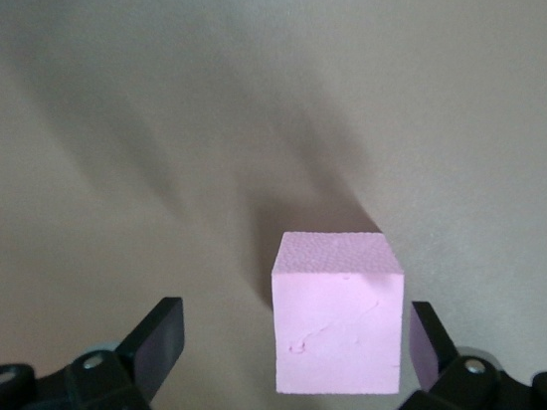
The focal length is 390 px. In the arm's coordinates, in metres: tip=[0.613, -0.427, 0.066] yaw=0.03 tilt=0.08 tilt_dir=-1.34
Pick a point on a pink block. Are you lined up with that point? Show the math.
Pink block: at (336, 281)
Spot straight below the gripper: (298, 308)
Error right in the picture ≈ 0.017 m
Error up in the picture ≈ 0.012 m
Picture right, in the arm's axes = (cos(yaw), sin(yaw)) = (cos(0.03), sin(0.03)) = (1.000, 0.030)
Picture up, in the arm's axes = (-sin(yaw), cos(yaw)) = (-0.030, 1.000)
Move = error right × picture right + error up × picture up = 0.017 × (1.000, 0.030) + 0.012 × (-0.030, 1.000) = (0.017, 0.013) m
New position = tip + move = (0.613, -0.427) + (0.017, 0.013) = (0.630, -0.414) m
Length of the move = √(0.017² + 0.013²) = 0.021 m
Lined up (within 0.02 m)? 0.021 ≥ 0.02, so no
